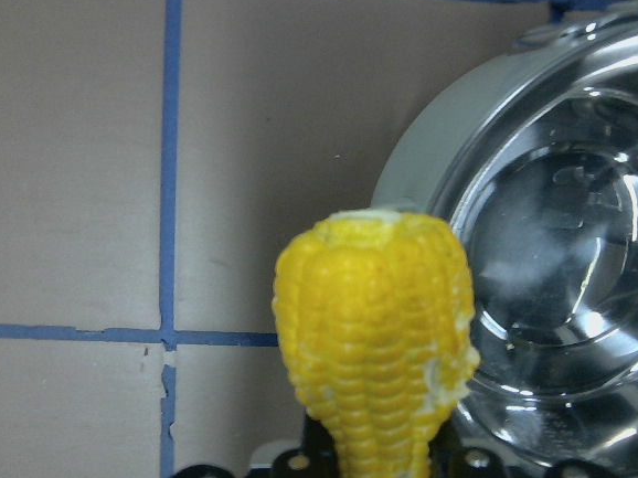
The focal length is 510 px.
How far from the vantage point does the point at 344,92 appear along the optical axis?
1.104 ft

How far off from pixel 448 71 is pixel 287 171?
12.7 cm

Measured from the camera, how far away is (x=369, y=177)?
1.145 feet

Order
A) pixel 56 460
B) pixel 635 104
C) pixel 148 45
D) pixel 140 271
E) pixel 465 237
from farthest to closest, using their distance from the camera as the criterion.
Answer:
pixel 56 460, pixel 140 271, pixel 148 45, pixel 465 237, pixel 635 104

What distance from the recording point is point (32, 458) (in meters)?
0.38

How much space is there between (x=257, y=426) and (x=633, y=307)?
0.893ft

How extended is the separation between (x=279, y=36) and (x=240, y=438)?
0.941 feet

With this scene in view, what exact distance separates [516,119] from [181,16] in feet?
0.72

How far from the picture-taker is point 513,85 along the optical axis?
0.703 feet

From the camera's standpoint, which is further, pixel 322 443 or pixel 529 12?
pixel 529 12

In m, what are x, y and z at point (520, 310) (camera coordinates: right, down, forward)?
(0.130, 0.046, 0.325)

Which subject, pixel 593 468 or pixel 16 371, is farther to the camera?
pixel 16 371

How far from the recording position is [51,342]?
364mm

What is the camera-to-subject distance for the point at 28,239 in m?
0.35

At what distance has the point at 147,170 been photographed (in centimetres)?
34.2

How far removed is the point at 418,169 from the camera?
23.8 cm

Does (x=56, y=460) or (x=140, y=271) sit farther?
(x=56, y=460)

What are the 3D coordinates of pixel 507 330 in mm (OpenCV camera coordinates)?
(121, 59, 327)

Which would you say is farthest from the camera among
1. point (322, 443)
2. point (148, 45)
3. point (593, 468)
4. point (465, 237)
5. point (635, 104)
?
point (148, 45)

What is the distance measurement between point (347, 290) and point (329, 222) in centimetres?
2.4

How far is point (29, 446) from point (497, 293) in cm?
35.0

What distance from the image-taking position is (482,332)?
1.061 feet

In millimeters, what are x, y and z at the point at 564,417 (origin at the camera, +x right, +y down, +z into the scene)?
(150, 110, 309)
